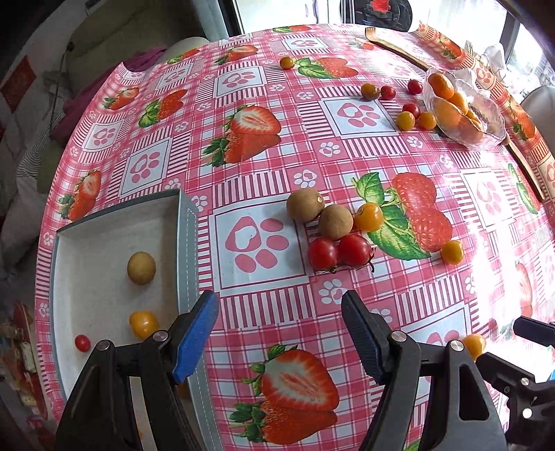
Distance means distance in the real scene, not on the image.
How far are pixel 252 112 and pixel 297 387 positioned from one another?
0.864 feet

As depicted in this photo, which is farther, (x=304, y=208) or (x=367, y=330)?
(x=304, y=208)

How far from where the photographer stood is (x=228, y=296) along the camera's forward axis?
0.151 metres

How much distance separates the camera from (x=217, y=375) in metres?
0.133

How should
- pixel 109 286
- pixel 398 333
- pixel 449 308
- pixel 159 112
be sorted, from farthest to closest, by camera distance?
pixel 159 112, pixel 109 286, pixel 449 308, pixel 398 333

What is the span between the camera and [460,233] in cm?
14.1

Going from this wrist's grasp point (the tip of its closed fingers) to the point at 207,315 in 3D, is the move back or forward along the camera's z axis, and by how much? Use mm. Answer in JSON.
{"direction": "back", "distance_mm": 35}

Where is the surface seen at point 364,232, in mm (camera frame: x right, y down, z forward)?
(64, -3, 154)

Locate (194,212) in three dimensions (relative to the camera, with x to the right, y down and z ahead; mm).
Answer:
(-70, -21, 166)

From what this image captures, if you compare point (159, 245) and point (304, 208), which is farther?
point (159, 245)

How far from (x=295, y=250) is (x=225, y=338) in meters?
0.083

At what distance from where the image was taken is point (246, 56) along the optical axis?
267 millimetres

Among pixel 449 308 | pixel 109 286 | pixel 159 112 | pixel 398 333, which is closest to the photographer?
pixel 398 333

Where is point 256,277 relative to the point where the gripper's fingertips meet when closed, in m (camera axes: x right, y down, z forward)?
(-0.016, -0.006, 0.022)

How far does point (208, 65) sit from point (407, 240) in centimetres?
40.5

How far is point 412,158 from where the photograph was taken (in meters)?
0.170

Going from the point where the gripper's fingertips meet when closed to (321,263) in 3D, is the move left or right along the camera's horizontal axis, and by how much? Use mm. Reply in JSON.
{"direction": "right", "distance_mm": 27}

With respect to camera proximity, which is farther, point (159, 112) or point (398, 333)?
point (159, 112)

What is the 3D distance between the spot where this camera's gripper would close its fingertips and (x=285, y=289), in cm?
1.8

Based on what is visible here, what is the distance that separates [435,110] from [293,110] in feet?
0.537

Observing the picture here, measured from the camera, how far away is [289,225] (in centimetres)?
16.3

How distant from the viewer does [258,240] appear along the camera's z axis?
0.529 ft

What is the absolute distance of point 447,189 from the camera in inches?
6.11

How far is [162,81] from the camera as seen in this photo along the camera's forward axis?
29.0cm

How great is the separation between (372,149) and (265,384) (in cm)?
21.8

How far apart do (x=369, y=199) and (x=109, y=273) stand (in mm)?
256

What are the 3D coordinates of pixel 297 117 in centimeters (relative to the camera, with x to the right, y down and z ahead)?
(1.9, -12.6, 20.0)
